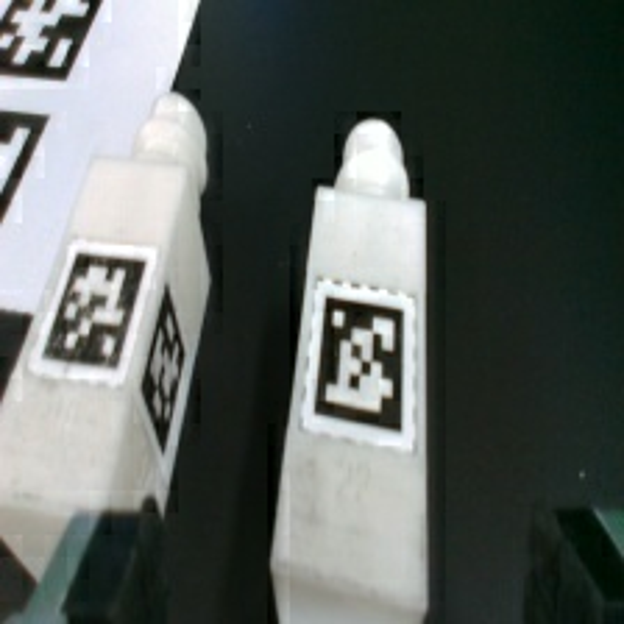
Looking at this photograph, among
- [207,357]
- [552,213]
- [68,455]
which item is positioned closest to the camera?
[68,455]

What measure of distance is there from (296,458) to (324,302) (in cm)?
2.5

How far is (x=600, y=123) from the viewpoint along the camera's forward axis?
179 mm

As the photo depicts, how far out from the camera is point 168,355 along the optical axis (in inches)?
4.70

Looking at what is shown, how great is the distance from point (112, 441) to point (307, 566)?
0.150 ft

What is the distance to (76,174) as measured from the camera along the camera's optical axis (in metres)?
0.17

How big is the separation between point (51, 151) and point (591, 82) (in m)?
0.23

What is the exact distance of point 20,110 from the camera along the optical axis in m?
0.19

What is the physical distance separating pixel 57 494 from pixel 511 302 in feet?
0.44

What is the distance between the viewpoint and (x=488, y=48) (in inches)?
7.85

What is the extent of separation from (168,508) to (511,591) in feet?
0.30

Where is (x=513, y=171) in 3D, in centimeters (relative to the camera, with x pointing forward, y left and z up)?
(17.0, -7.6, 2.9)

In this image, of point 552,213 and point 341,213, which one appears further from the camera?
point 552,213

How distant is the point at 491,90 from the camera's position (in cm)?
18.9

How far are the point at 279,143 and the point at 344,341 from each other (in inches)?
3.44

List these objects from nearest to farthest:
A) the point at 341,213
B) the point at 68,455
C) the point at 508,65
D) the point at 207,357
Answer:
the point at 68,455 < the point at 341,213 < the point at 207,357 < the point at 508,65

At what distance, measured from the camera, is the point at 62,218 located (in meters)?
0.16

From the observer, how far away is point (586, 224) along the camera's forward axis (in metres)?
0.16

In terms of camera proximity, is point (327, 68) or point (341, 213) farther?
point (327, 68)

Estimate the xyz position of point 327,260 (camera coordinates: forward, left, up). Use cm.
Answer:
(11.3, -0.3, 0.7)

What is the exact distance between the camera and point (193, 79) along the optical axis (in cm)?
19.4

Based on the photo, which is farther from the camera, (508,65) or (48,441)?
(508,65)

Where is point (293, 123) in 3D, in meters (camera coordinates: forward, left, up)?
(0.182, 0.009, 0.043)
